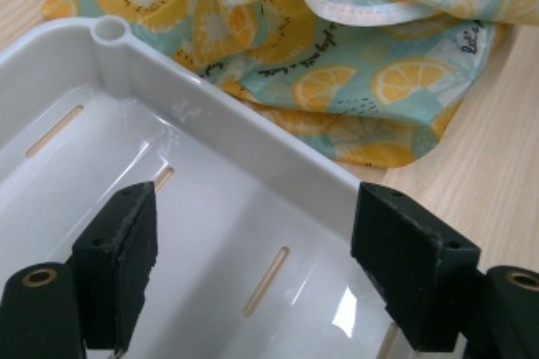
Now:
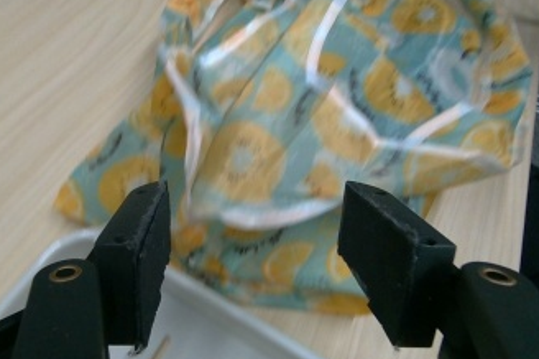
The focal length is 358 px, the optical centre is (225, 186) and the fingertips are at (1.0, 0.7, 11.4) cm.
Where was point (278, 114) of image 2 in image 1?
out of view
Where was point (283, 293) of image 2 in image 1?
[309, 134]
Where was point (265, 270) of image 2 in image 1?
[296, 90]
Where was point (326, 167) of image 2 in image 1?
out of view
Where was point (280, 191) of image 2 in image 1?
out of view
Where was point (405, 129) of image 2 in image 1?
out of view
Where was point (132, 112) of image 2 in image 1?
out of view
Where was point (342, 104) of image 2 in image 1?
out of view
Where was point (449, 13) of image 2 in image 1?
out of view
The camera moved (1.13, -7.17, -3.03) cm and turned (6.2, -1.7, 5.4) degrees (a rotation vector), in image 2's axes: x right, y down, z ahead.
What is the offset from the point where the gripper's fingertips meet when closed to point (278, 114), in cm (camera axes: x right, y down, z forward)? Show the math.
Match in image 1: out of view, so can't triangulate
Depth ≈ 19.6 cm
Right of the camera = (x − centre x) × depth / focal length = (278 − 225) × 19.6 / 358 = 2.9 cm
Down from the camera = (y − centre y) × depth / focal length = (114 − 186) × 19.6 / 358 = -3.9 cm
From the fingertips = (right, down, depth) − fingertips = (2.9, -3.9, 19.6) − (1.0, 0.7, 11.4) = (1.9, -4.6, 8.2) cm
Between the fingers? no
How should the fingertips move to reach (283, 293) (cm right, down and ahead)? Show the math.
Match in image 1: (309, 134)
Lens distortion: small
Corrected for the turn = (309, 134) rotated by (-6.2, 1.7, -5.4) degrees = (316, 165)
Disparity in y = 165 − 293 = -128 px
Pixels from centre = 165 − 186 = -21 px
Depth = (focal length × move down − pixels from centre × move ahead) / disparity = (358 × (-7.17) − (-21) × (-3.03)) / (-128) = (-2566.86 − 63.63) / (-128) = -2630.49 / (-128) = 20.6 cm
Right of the camera = (x − centre x) × depth / focal length = (283 − 225) × 20.6 / 358 = 3.3 cm
Down from the camera = (y − centre y) × depth / focal length = (293 − 186) × 20.6 / 358 = 6.2 cm
From the fingertips = (right, down, depth) − fingertips = (3.3, 6.2, 20.6) − (1.0, 0.7, 11.4) = (2.3, 5.5, 9.2) cm
Between the fingers? no
